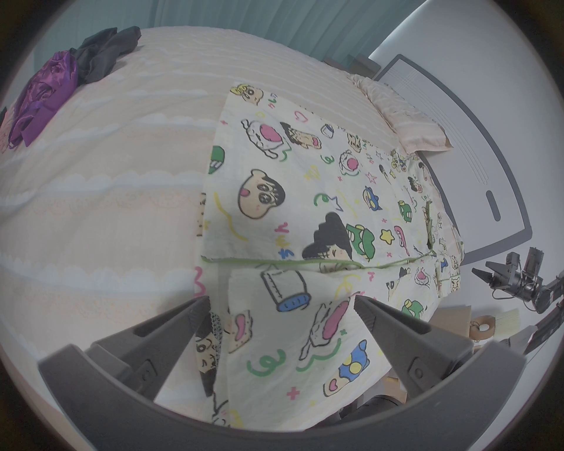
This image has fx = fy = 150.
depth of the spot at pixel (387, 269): 14.6 cm
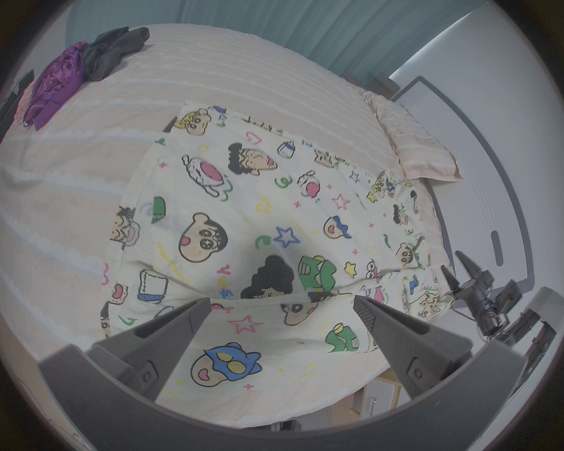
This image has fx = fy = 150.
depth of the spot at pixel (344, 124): 36.1 cm
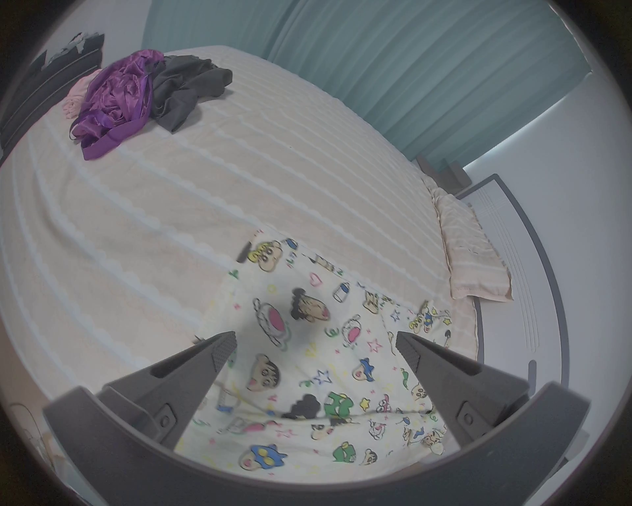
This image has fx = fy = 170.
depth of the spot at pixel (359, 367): 24.0 cm
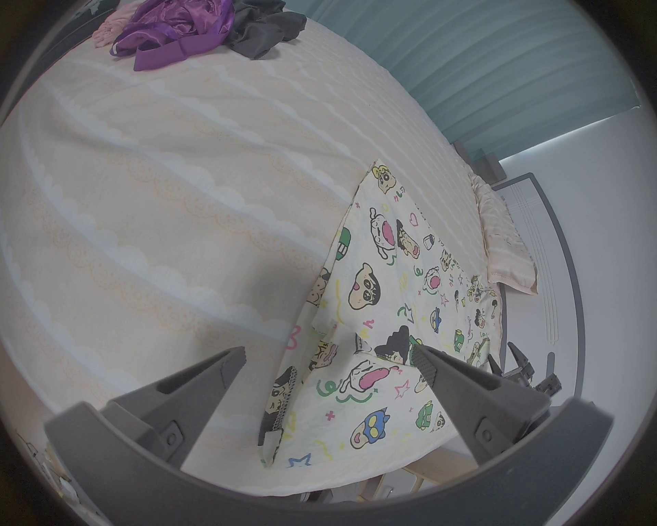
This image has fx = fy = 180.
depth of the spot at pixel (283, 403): 11.3 cm
